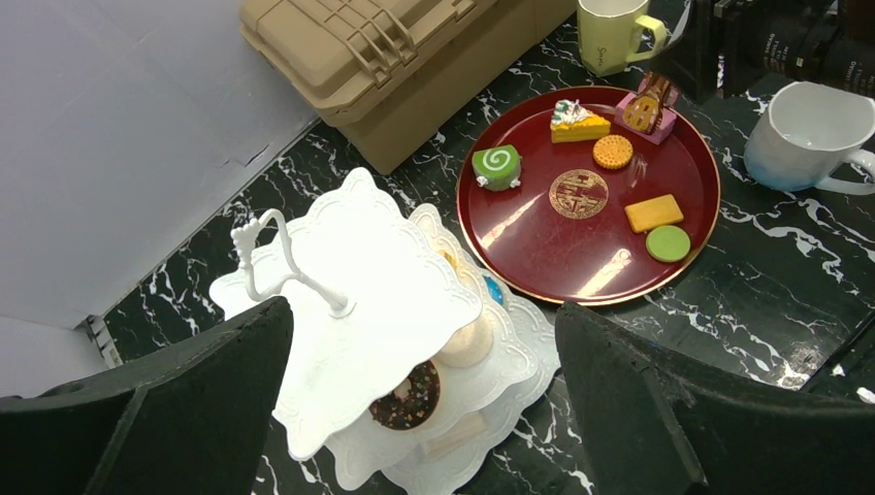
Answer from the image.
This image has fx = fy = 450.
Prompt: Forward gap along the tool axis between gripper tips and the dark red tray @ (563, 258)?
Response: About 25.3 centimetres.

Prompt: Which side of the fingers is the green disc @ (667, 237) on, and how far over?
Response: 27.1 centimetres right.

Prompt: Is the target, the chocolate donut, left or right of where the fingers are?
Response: Left.

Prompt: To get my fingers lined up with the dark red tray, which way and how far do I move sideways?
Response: 16.3 centimetres right.

